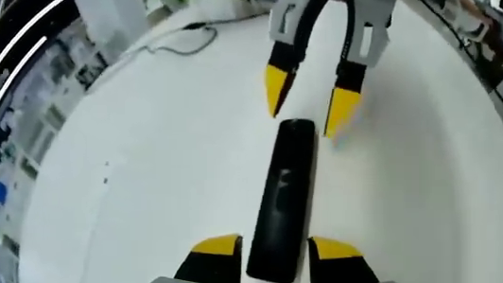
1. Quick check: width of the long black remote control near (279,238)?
Best guess: 4.0 cm.
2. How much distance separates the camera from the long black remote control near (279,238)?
14.6 cm or so.
